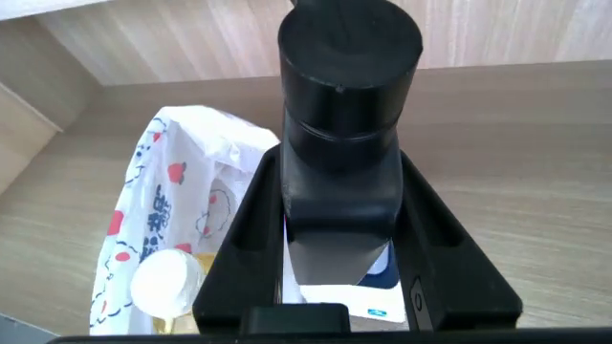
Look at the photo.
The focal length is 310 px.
Question: What is the distance between the camera and pixel [448, 88], in centimeters?
Answer: I'd estimate 46.1 centimeters.

Question: Depth comparison between pixel [76, 204] and pixel [339, 134]: which is farther?
Answer: Pixel [76, 204] is farther.

Question: I'd like the distance from the camera to pixel [508, 29]. Measure in centimeters.
Answer: The camera is 41.6 centimeters from pixel [508, 29].

Question: How far off is pixel [517, 118] from whoever took this picture, in centimeters?
Answer: Somewhere near 39.9 centimeters.

Question: What's the length of the vector from pixel [76, 204] to pixel [448, 88], in centimeters?
Answer: Around 62.6 centimeters.

Question: what depth is pixel [557, 180] at
Measure in centimeters.
Answer: Its depth is about 33.9 centimeters.

Question: I need to know if pixel [136, 161] is closer than 19 centimeters to the camera. Write 1 for yes and 0 for no.
Answer: 0

